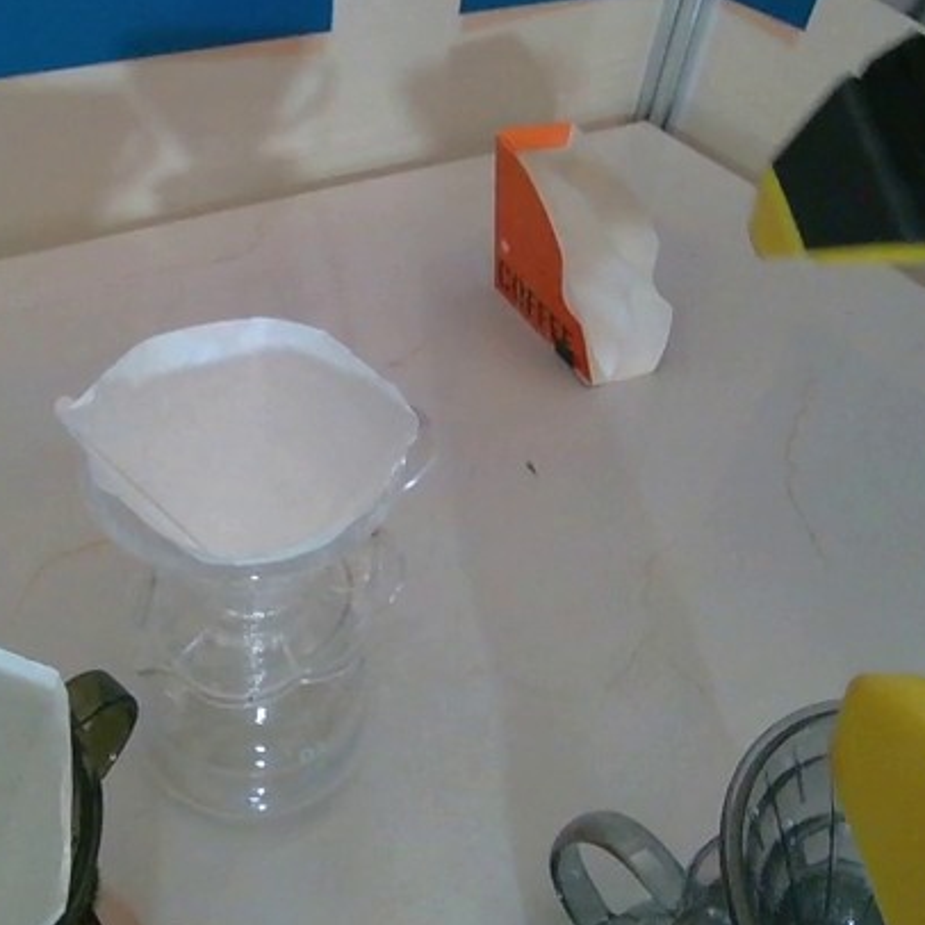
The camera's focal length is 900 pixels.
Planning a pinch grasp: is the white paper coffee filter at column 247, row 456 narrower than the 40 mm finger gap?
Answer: no
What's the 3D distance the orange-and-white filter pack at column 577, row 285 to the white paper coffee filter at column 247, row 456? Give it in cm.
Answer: 34.1 cm
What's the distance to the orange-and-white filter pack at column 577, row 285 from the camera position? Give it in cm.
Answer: 56.9 cm
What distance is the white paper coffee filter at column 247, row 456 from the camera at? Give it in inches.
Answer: 11.3 in
